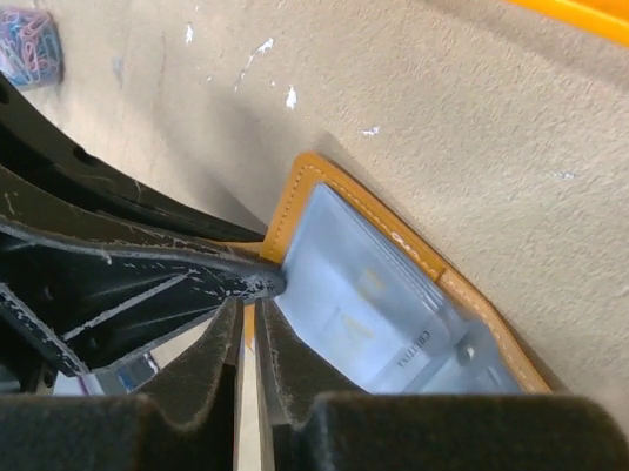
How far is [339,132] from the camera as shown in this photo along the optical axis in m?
0.163

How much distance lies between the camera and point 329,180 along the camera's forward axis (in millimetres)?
162

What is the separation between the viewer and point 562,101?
0.372ft

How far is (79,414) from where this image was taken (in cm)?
3.2

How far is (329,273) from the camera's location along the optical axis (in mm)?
167

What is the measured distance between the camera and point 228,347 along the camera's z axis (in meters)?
0.099

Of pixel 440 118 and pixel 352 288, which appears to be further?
pixel 352 288

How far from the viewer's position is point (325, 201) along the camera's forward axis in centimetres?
16.2

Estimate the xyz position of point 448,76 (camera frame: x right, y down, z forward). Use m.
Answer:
(0.032, -0.039, 0.131)

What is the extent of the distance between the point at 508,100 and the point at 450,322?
5.7 centimetres

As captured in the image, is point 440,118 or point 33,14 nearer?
point 440,118

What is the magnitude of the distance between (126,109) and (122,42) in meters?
0.036

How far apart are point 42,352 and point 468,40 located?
15.8 cm

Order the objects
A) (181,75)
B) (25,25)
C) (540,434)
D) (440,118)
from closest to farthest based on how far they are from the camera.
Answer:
(540,434)
(440,118)
(181,75)
(25,25)

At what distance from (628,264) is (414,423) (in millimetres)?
96

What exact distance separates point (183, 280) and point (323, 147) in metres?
0.065

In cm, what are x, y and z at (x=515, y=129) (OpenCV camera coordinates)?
(4.5, -2.4, 12.2)

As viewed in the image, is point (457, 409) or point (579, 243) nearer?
point (457, 409)

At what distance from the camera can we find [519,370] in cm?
13.1

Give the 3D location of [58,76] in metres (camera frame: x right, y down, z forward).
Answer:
(-0.186, -0.116, 0.354)

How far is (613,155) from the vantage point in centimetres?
10.9

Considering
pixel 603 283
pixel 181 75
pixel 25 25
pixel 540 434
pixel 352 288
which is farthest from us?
pixel 25 25

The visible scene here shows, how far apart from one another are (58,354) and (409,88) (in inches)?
5.52
